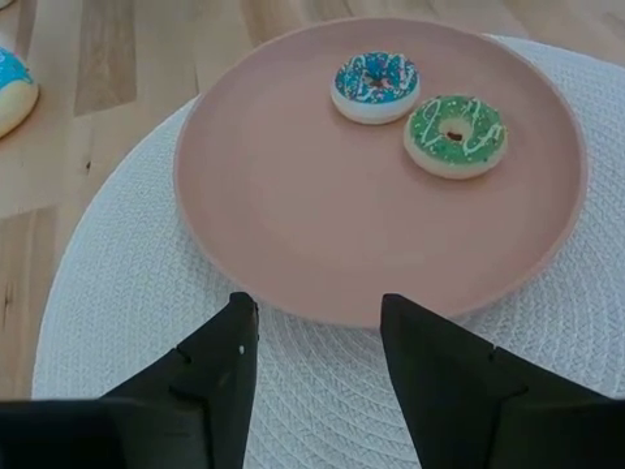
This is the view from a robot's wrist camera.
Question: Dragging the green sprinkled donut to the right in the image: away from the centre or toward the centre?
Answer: away from the centre

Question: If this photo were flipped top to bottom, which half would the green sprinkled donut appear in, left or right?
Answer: right

